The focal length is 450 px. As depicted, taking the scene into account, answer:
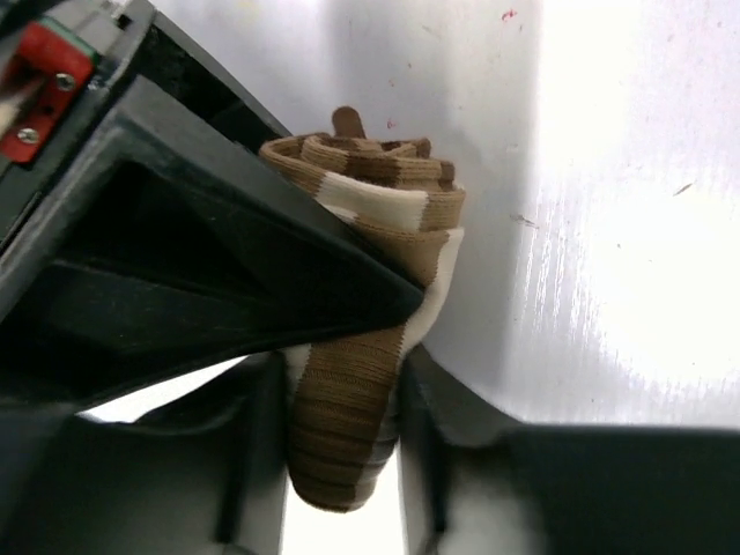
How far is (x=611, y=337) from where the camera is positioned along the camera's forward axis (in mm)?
129

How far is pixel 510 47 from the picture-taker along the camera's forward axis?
12.2 cm

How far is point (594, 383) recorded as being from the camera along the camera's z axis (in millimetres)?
133

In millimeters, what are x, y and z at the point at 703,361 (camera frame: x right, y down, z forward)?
(91, 22, 122)

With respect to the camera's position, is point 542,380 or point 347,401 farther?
point 542,380

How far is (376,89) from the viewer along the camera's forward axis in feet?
0.450

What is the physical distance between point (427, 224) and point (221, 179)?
5.2cm

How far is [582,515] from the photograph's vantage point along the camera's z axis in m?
0.030

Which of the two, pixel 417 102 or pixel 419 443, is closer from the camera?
pixel 419 443

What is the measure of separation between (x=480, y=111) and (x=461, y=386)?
7.9cm

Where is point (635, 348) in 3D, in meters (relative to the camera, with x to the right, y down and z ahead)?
(0.076, 0.019, 0.127)

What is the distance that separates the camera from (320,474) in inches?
4.45

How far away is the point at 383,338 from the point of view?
11.2 centimetres

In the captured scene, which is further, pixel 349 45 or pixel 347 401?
pixel 349 45

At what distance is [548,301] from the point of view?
0.133 meters

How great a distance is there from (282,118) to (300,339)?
8.3 cm

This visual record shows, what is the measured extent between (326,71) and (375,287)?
8.0 centimetres

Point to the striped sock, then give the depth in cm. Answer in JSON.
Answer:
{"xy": [376, 191], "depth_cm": 9.9}
